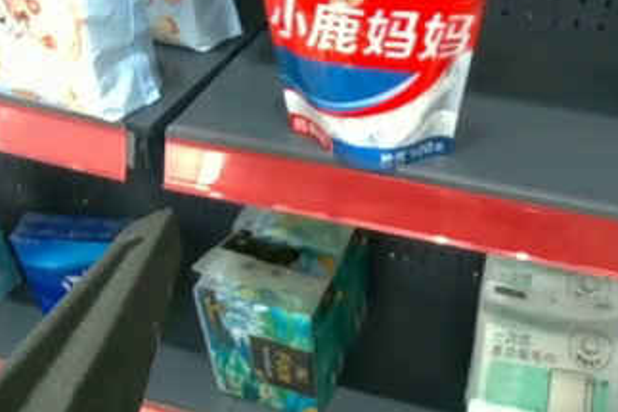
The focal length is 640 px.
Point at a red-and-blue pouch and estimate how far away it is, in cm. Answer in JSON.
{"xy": [377, 23], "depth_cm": 38.6}
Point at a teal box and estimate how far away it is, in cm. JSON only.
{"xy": [276, 309], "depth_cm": 61.2}
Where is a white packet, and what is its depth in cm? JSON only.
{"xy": [550, 378], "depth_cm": 69.2}
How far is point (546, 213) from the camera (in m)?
0.423
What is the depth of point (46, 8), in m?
0.418
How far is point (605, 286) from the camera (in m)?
0.753
